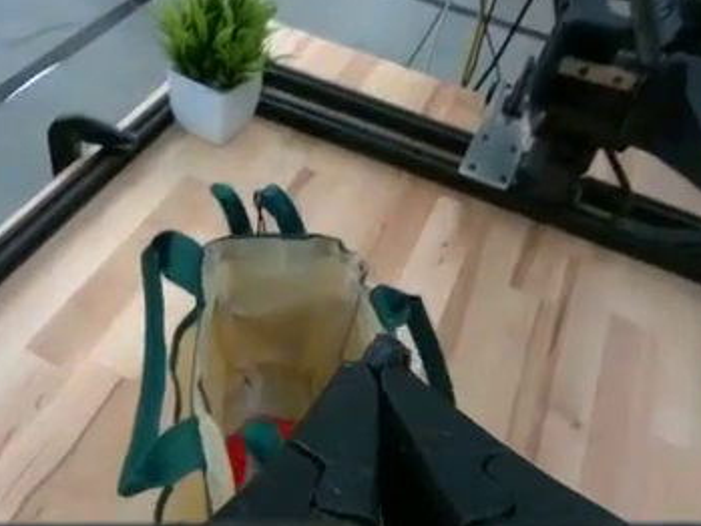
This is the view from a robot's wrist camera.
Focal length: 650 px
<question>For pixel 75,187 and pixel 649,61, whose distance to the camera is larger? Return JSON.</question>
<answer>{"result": "pixel 75,187"}</answer>
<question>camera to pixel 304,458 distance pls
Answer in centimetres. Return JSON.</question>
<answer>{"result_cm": 7.1}</answer>
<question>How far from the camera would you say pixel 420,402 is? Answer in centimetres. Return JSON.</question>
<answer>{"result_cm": 8.9}</answer>
